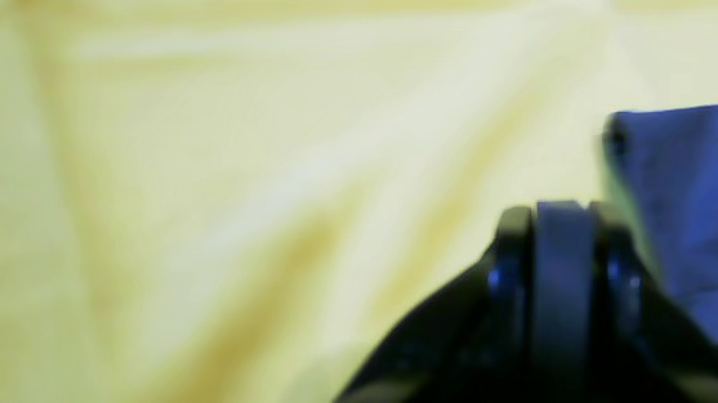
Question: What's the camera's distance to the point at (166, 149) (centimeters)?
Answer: 25.7

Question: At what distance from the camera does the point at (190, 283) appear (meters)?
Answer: 0.230

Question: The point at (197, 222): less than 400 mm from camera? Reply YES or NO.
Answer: YES

